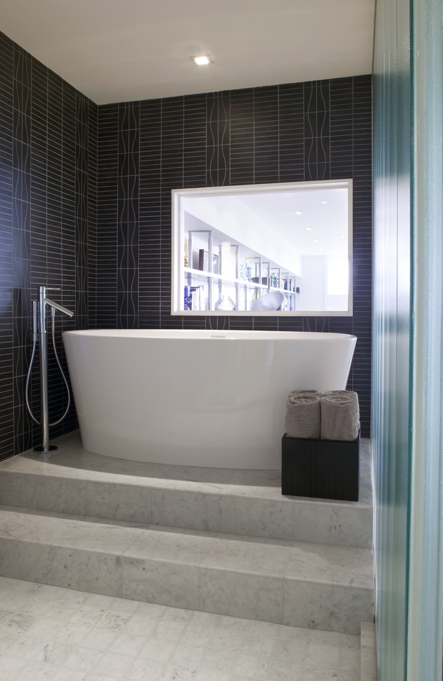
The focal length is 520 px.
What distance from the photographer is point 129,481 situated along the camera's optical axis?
8.14 feet

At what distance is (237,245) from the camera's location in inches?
203

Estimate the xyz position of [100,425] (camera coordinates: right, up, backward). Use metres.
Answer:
(-0.68, -0.48, -2.95)

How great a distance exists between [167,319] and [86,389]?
1160mm

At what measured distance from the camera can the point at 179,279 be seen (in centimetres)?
399

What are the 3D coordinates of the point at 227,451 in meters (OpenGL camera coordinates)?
(0.03, -0.57, -2.72)

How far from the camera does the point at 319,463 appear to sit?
2.27 m

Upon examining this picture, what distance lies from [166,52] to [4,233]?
1.49 m

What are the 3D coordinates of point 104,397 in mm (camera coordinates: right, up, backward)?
(-640, -314, -2871)

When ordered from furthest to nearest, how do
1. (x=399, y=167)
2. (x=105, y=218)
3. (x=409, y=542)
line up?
1. (x=105, y=218)
2. (x=399, y=167)
3. (x=409, y=542)

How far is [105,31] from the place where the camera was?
3006 millimetres

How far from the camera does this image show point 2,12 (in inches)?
109

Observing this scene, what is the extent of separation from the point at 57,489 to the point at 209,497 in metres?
0.78

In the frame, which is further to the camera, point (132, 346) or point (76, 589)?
point (132, 346)

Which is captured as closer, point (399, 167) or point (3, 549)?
point (399, 167)

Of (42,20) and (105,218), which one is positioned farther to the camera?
(105,218)

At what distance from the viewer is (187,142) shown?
12.7 ft

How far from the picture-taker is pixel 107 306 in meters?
4.07

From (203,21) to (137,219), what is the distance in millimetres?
1486

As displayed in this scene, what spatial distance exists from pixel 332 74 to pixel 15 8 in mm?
1965

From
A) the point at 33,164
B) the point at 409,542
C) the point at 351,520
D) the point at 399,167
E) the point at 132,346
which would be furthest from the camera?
the point at 33,164

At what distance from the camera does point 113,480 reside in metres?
2.49

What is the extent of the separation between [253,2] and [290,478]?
2.40 m
